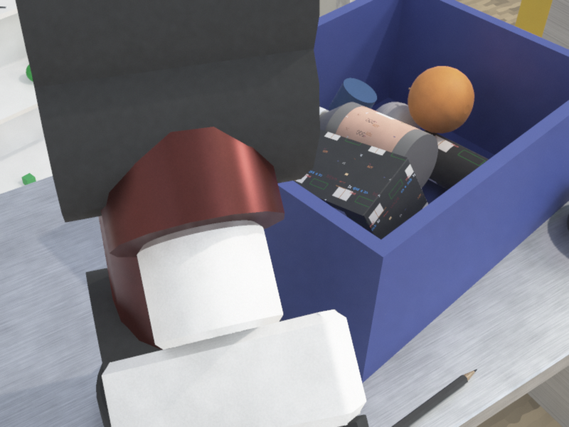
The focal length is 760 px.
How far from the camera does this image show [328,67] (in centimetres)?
91.8

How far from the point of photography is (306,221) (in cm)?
64.8

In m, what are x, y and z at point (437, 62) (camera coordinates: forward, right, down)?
(0.966, 0.195, -0.193)

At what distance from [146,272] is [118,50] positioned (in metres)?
0.09

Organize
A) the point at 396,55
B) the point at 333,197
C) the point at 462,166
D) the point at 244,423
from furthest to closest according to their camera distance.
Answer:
the point at 396,55
the point at 462,166
the point at 333,197
the point at 244,423

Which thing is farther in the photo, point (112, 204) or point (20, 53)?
point (20, 53)

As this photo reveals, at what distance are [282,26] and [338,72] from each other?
2.133 ft

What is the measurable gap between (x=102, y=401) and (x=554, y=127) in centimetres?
49.0

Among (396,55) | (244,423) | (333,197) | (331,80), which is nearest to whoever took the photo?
(244,423)

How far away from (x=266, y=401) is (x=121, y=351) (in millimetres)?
275

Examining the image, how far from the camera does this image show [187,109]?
0.994ft

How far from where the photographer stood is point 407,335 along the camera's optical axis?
734 millimetres

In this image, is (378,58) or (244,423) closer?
(244,423)

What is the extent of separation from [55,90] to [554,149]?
60.2cm

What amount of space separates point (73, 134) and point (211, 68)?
0.197ft

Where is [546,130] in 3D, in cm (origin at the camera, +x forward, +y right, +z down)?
(72.6, 25.1, -7.9)

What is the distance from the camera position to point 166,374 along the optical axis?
32.1cm

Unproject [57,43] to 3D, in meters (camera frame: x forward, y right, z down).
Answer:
(0.274, -0.082, -0.061)

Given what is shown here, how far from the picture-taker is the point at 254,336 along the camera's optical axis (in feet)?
1.02

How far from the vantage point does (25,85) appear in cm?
213.2

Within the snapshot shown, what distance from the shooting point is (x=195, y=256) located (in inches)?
12.17

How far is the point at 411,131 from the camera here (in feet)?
2.50
